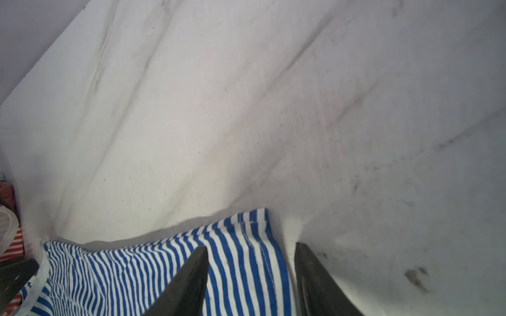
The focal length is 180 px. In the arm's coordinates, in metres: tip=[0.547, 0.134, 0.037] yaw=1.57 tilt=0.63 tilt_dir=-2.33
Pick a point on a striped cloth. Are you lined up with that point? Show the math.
Striped cloth: pixel (109, 282)
Where the gripper would land if lowered vertically: (257, 243)
Error right in the image ~ -0.170 m
Error up in the image ~ -0.082 m
Image right, in the arm's axes = (cos(yaw), sin(yaw)) = (cos(1.57), sin(1.57)) = (0.001, 1.000)
Image up, in the arm's axes = (-sin(yaw), cos(yaw)) = (-1.000, 0.001)
Move = error right * image right + error up * image up = -0.170 * (0.001, 1.000) + (-0.082) * (-1.000, 0.001) = (0.082, -0.170) m
Goal = tip + move = (0.547, 0.134) + (0.082, -0.170) = (0.629, -0.036) m
Length of the move = sqrt(0.082**2 + (-0.170)**2) = 0.189 m
Lined up (within 0.02 m)? 0.189 >= 0.02, so no
